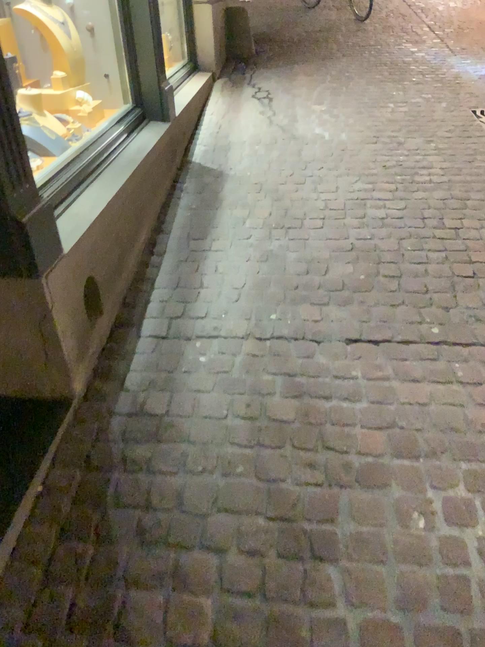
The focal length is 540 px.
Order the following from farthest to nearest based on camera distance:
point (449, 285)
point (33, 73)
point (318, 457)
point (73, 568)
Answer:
point (33, 73), point (449, 285), point (318, 457), point (73, 568)

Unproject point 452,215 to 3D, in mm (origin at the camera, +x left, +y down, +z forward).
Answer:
(-1050, -507, 2686)

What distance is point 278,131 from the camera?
149 inches

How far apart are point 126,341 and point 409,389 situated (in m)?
1.04

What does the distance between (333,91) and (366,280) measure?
284cm

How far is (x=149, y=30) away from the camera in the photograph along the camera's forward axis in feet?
9.87

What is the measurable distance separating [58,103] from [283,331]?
1.83 m

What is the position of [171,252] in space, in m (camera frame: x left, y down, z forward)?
(0.33, -0.30, 2.54)

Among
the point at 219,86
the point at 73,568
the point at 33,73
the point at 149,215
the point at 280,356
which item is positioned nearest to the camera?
the point at 73,568

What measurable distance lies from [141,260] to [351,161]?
1540 millimetres

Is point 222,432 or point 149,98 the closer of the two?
point 222,432

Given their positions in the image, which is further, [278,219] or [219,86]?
[219,86]

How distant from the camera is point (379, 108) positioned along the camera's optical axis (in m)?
4.11

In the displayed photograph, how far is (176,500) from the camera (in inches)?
57.6

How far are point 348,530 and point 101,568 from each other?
24.4 inches

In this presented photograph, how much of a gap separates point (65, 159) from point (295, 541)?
5.82 feet

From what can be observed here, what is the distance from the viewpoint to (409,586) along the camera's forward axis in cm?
124

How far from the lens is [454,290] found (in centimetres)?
218

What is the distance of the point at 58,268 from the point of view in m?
1.64

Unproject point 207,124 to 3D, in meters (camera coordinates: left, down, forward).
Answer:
(0.25, -1.42, 3.98)

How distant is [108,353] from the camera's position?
2.00 meters

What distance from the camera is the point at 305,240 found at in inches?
101

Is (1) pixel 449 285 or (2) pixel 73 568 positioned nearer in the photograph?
(2) pixel 73 568
